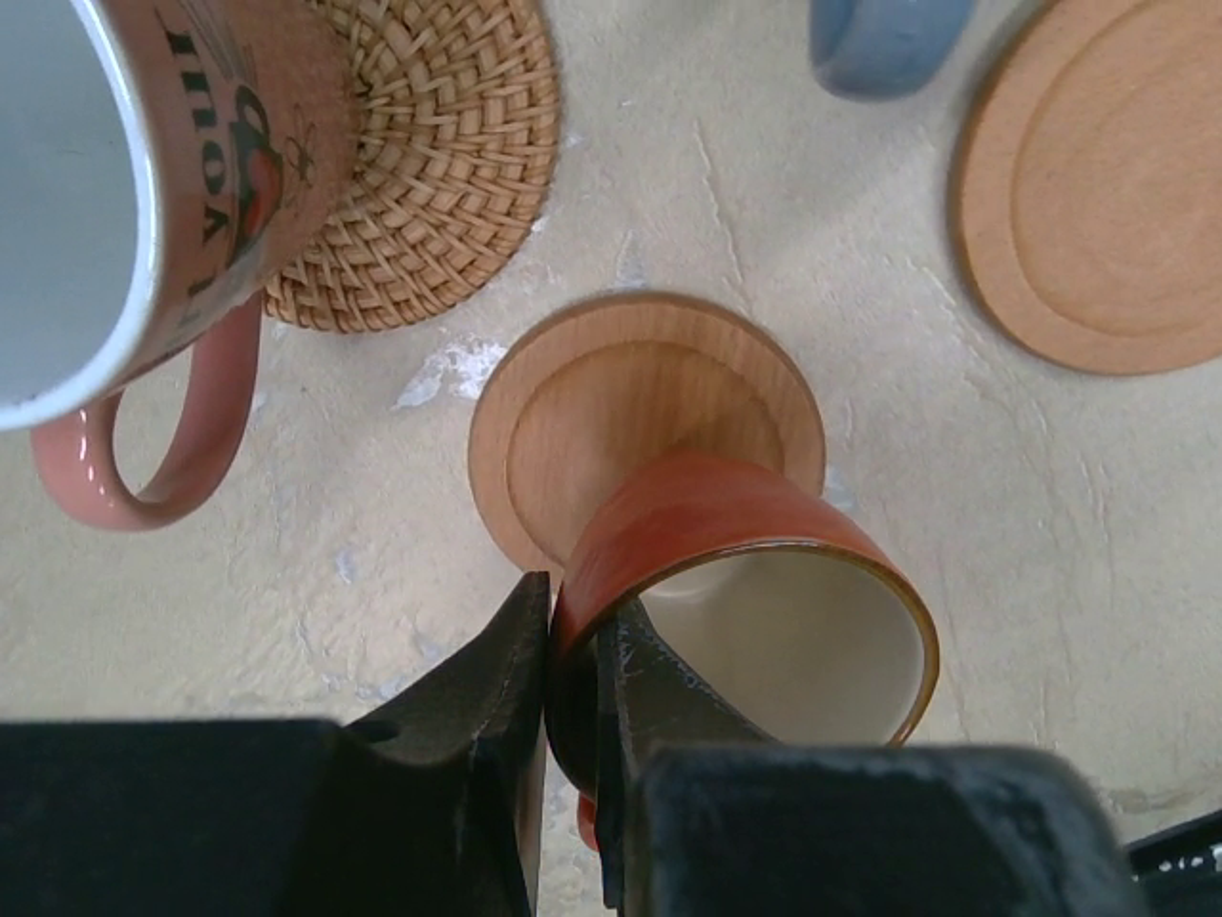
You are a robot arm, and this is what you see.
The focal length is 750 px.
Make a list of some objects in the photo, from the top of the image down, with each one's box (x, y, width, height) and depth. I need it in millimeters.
1. round wooden coaster: [951, 0, 271, 374], 155 mm
2. woven wicker coaster: [265, 0, 294, 332], 153 mm
3. blue mug: [810, 0, 166, 99], 88 mm
4. pink mug: [0, 0, 357, 531], 75 mm
5. round wooden coaster: [468, 292, 357, 285], 179 mm

